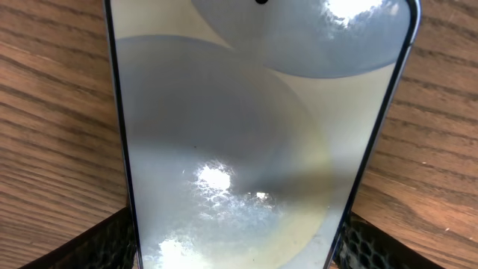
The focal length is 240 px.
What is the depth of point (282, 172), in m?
0.08
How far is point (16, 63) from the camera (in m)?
0.07
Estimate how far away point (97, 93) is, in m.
0.08
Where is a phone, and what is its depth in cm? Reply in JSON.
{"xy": [256, 79], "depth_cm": 6.8}
